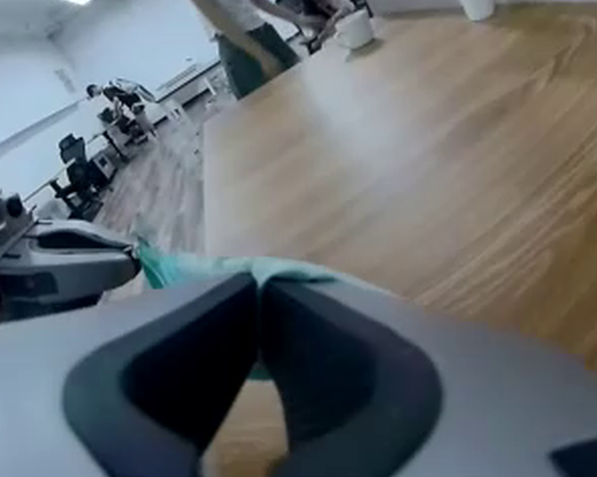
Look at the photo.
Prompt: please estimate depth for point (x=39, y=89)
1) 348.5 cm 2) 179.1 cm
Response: 1

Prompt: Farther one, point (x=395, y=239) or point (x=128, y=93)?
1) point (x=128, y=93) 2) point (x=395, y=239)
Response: 1

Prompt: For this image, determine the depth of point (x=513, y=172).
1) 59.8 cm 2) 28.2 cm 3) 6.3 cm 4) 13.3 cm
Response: 2

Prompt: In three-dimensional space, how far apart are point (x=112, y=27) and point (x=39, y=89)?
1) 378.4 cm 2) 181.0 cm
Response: 2

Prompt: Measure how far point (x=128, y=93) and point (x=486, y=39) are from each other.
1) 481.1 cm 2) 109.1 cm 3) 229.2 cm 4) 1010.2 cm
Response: 1

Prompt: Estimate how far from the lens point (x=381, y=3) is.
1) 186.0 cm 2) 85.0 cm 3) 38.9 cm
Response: 2

